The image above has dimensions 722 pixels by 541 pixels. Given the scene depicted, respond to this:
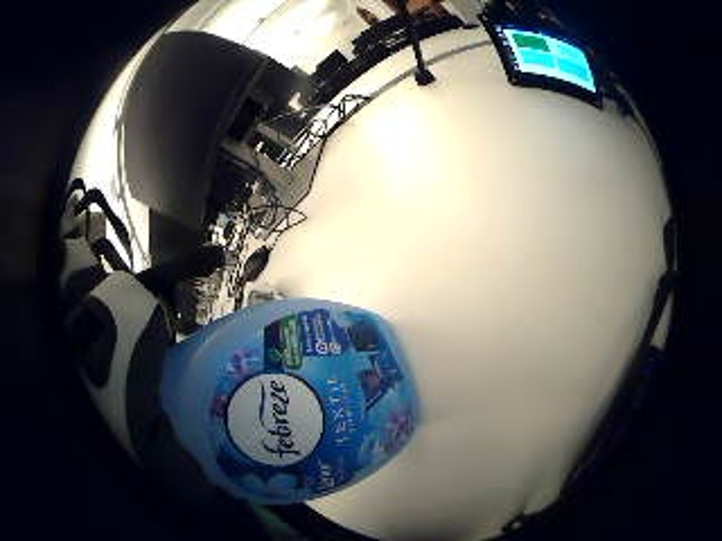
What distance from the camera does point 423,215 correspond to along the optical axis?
135 mm

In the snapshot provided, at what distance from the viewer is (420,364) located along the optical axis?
98 mm

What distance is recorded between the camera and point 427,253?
0.399 ft

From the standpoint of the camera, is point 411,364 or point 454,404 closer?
point 454,404

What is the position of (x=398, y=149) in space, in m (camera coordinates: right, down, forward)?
(0.040, -0.139, 0.188)

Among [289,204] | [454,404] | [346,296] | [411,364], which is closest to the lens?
[454,404]

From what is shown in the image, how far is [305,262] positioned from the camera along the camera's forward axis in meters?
0.23

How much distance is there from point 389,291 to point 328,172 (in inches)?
10.48

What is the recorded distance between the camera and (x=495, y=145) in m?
0.10

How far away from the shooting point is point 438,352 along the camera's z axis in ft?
0.31

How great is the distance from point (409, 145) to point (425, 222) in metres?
0.12

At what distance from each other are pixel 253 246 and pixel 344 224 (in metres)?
0.43

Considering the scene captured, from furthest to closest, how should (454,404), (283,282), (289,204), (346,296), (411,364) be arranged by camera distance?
(289,204) → (283,282) → (346,296) → (411,364) → (454,404)

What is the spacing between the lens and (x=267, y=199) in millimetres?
419

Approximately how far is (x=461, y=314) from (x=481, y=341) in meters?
0.02

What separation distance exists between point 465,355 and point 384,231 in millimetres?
120

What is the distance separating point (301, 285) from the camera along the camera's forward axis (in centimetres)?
22.2

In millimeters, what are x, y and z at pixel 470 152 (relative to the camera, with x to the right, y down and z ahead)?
(92, -96, 118)

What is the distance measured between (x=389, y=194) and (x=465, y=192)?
0.08 metres

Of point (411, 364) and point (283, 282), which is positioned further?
point (283, 282)

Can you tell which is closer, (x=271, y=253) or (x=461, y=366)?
(x=461, y=366)

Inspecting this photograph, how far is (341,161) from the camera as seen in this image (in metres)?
0.28

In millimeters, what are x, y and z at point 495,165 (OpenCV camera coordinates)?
(100, -74, 100)
